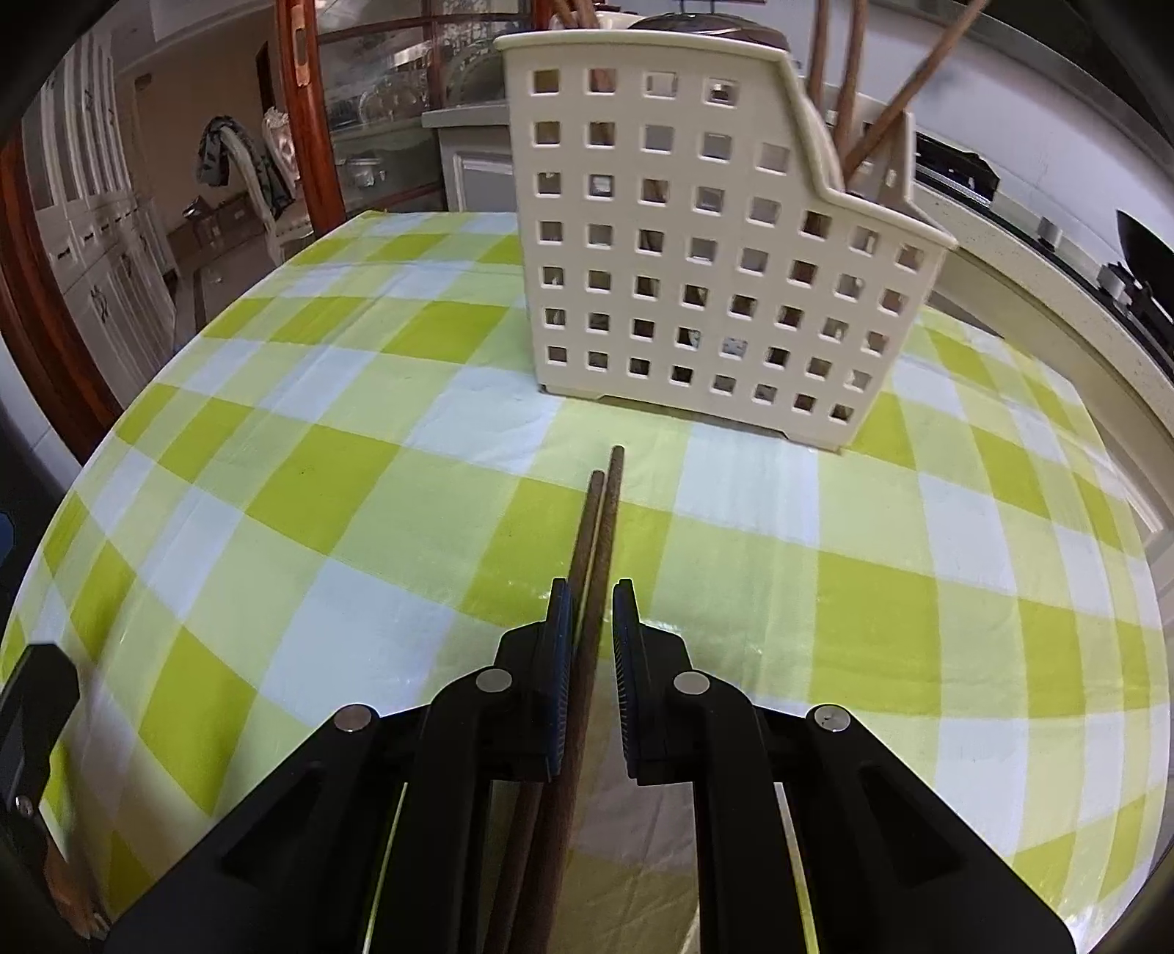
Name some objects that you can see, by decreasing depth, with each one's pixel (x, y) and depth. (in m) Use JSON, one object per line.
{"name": "white chair", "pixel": [294, 224], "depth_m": 1.435}
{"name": "white cabinet", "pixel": [475, 143], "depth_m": 0.678}
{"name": "white plastic basket", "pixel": [693, 239], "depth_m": 0.127}

